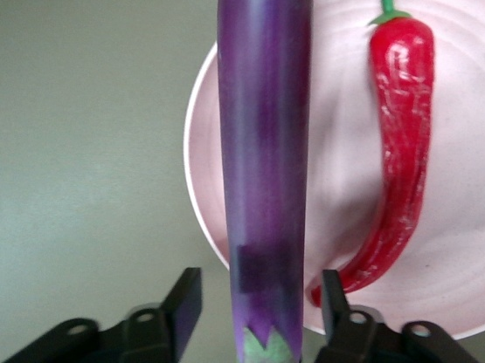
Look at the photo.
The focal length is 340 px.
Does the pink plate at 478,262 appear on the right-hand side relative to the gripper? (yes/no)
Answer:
Yes.
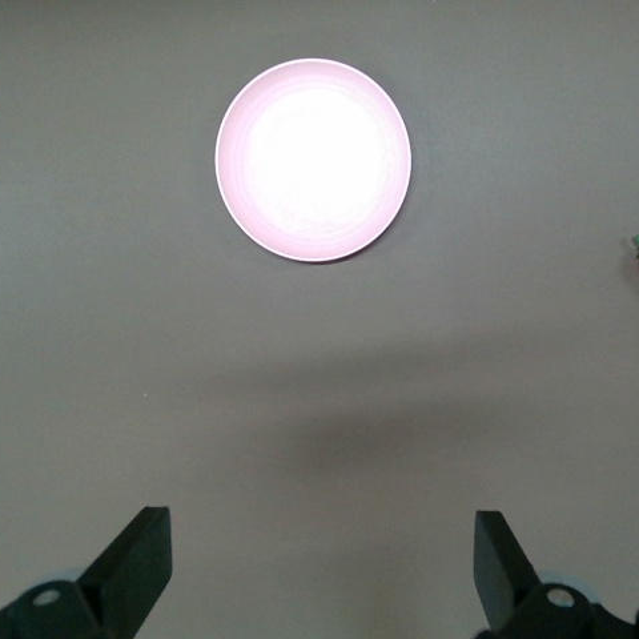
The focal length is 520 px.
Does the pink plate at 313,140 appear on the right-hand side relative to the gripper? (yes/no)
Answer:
No.
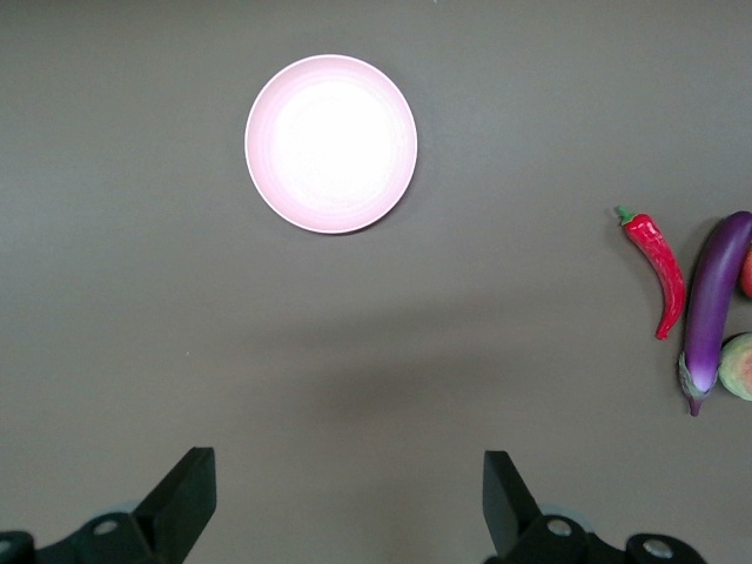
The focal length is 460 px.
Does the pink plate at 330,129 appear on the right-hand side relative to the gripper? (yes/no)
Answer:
No.
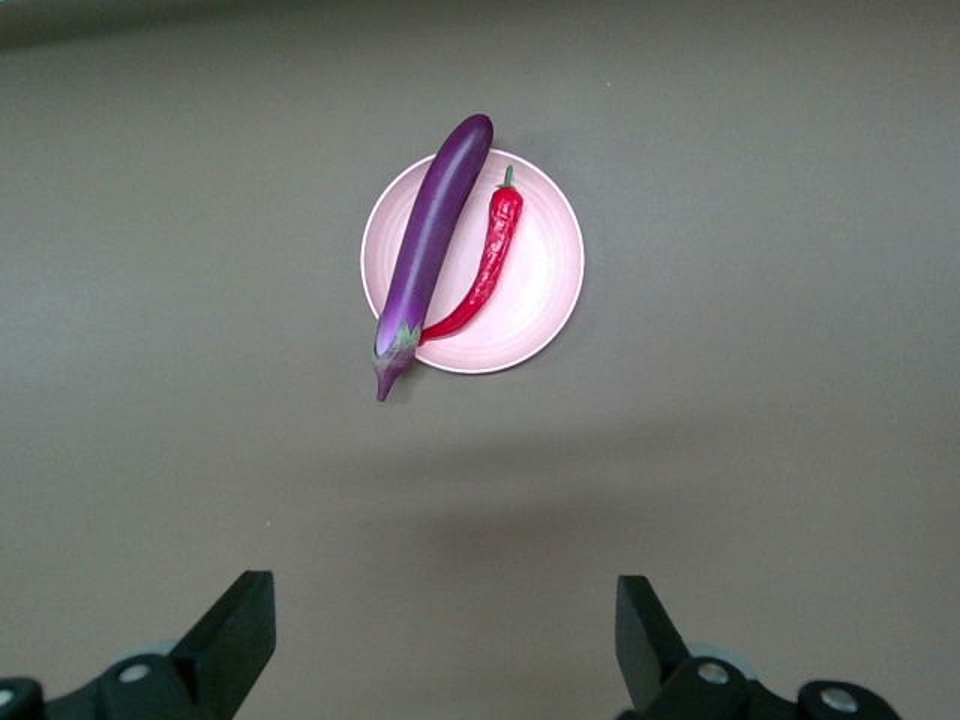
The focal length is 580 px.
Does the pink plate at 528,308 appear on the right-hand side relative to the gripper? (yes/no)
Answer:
Yes.
